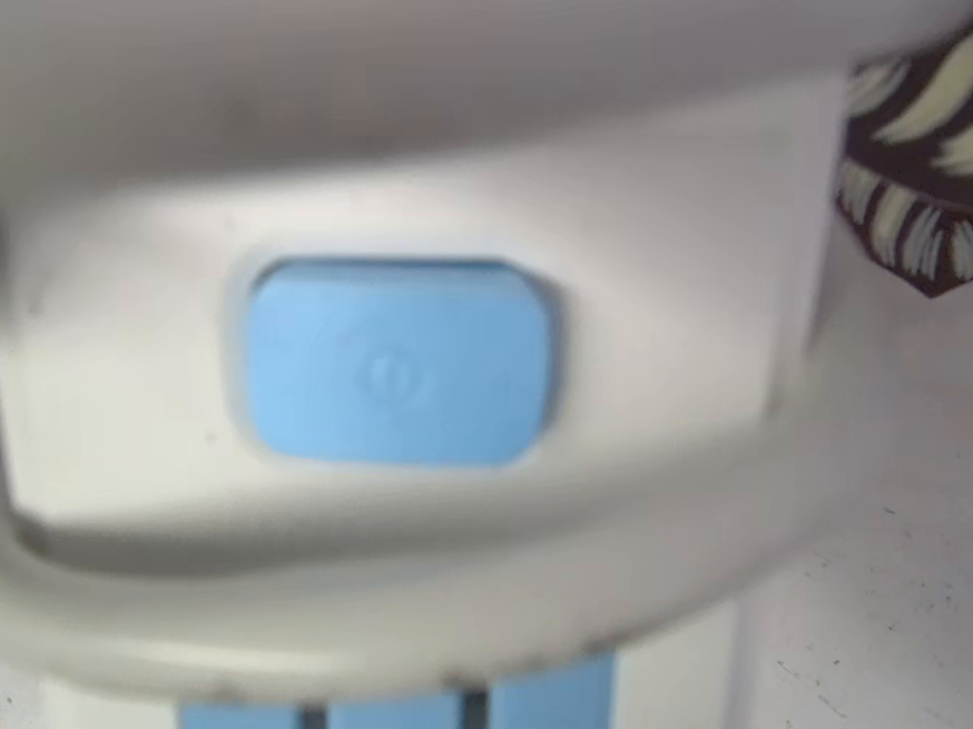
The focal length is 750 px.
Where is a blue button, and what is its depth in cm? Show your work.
Location: (397, 356)
Edges: (243, 361), (553, 365)
Size in pixels = √((553 − 243)² + (365 − 361)²) = 310 px
Real size ≈ 2.1 cm
Distance = focal length × real size ÷ size in pixels = 750 × 2.1 ÷ 310 = 5.1 cm
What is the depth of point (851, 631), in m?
0.267
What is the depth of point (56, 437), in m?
0.055
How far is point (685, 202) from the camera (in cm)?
5.1
